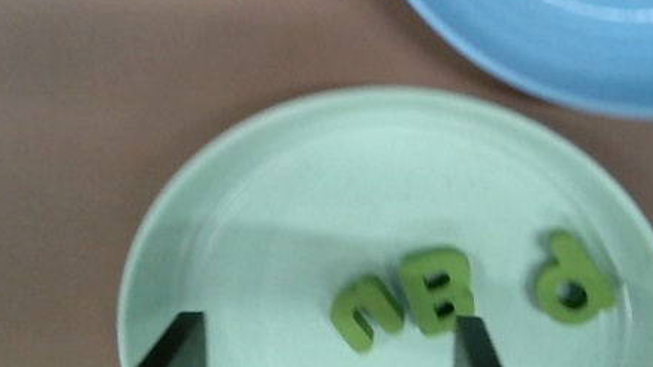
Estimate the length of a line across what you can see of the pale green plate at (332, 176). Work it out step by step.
True size ≈ 18.7 cm
Edges: (120, 361), (641, 214)
Size in the image = √((641 − 120)² + (361 − 214)²) = 541 px
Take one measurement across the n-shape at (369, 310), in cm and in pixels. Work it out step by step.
True size ≈ 2.4 cm
Edges: (339, 331), (391, 296)
Size in the image = √((391 − 339)² + (331 − 296)²) = 63 px
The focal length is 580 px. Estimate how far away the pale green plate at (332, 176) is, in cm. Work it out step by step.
Depth = focal length × true size / size in the image = 580 × 18.7 / 541 = 20.0 cm
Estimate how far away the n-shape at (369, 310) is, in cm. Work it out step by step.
Depth = focal length × true size / size in the image = 580 × 2.4 / 63 = 22.1 cm
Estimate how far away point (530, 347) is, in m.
0.216
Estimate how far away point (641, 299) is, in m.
0.195
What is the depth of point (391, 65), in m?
0.201
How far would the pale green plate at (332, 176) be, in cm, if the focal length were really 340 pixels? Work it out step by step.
Depth = focal length × true size / size in the image = 340 × 18.7 / 541 = 11.8 cm
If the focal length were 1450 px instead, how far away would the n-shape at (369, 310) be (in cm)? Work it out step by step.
Depth = focal length × true size / size in the image = 1450 × 2.4 / 63 = 55.2 cm
